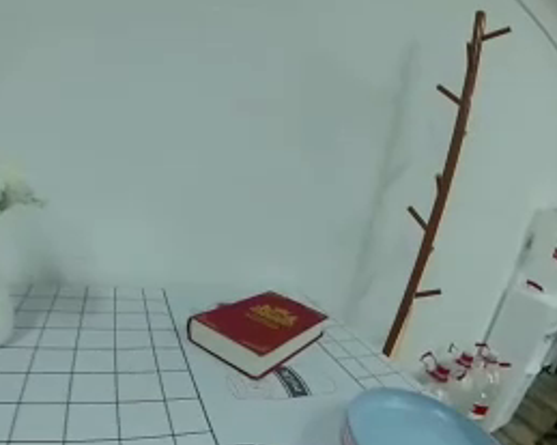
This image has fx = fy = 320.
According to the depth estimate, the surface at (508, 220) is 141.7 cm from the camera.
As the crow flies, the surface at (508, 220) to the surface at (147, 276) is 159.4 cm.
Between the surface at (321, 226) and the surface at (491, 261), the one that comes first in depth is the surface at (321, 226).
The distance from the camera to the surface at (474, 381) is 122.3 cm.
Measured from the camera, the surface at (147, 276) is 77.0 cm away.
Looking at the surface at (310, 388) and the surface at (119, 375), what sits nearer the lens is the surface at (119, 375).
